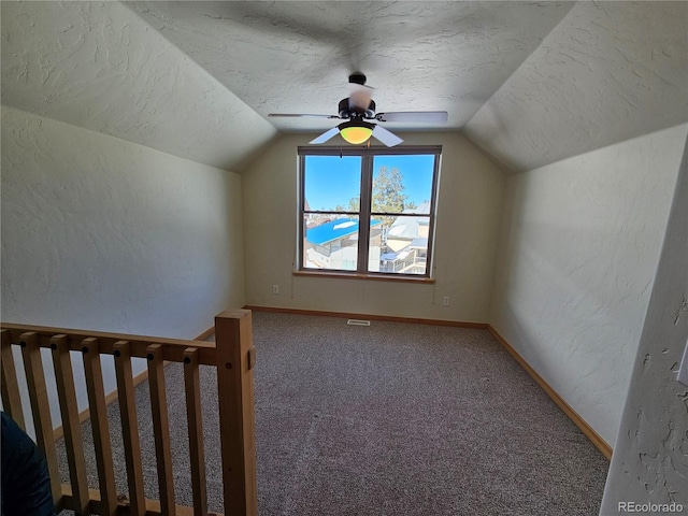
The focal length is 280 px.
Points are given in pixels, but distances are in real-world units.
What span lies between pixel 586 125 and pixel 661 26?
79 cm

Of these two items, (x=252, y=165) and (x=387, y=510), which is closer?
(x=387, y=510)

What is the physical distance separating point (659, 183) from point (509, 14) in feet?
3.93

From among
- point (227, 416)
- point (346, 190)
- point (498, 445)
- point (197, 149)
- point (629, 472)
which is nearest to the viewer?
point (629, 472)

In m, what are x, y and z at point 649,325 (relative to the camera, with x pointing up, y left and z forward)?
(-0.15, -0.70, 0.64)

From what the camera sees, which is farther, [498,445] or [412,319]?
[412,319]

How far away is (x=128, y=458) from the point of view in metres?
1.09

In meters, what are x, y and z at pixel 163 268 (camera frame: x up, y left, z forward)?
(-0.09, 1.66, 2.57)

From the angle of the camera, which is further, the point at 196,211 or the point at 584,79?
the point at 196,211

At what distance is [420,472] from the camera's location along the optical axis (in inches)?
62.1

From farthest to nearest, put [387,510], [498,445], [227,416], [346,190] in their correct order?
[346,190]
[498,445]
[387,510]
[227,416]

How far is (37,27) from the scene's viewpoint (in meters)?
1.23

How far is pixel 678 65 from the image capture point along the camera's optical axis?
3.88 ft

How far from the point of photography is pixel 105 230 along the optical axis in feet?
6.59

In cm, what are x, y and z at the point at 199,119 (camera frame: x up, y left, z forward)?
(117, 122, 236)

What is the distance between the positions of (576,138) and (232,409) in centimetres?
268

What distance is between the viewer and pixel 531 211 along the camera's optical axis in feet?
9.22

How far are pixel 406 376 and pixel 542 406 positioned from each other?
1.04m

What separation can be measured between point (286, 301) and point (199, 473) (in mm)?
2988

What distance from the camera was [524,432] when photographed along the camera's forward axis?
1.90m

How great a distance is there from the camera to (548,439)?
72.6 inches

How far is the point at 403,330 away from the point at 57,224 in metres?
3.31

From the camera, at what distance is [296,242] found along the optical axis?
3871 mm
